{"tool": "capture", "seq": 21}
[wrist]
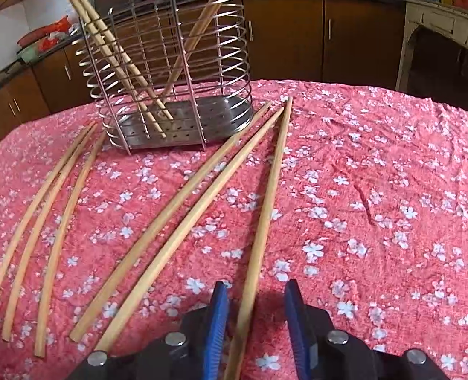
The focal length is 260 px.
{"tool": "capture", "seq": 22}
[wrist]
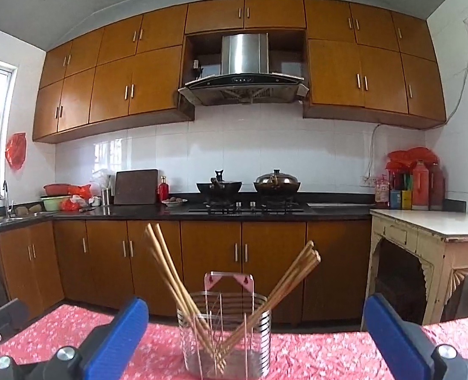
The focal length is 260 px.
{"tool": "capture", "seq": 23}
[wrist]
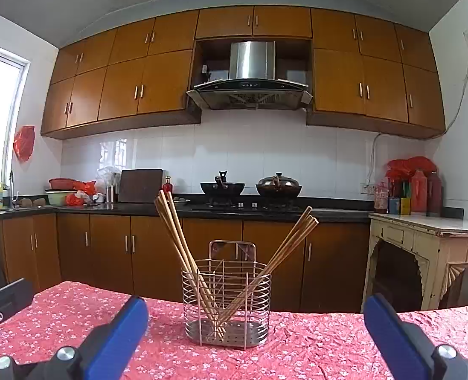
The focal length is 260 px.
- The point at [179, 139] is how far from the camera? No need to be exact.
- 87 inches
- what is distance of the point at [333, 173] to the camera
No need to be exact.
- 80 inches
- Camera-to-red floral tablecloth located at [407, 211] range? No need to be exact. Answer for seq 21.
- 6 inches
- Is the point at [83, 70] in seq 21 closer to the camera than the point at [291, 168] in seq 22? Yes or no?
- yes
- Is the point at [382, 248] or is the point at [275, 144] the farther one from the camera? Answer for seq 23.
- the point at [275, 144]
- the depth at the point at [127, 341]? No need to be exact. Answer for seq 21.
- 4 inches
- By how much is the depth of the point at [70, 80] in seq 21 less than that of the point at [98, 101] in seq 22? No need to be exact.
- 18 inches
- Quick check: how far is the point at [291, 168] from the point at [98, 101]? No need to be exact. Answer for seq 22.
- 66 inches
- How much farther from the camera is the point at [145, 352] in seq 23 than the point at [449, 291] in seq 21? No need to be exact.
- 9 inches
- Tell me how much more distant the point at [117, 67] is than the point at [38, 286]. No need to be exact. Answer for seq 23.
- 18 inches
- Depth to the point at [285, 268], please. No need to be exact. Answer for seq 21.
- 5 inches
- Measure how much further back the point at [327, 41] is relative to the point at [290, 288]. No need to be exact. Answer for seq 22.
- 50 inches
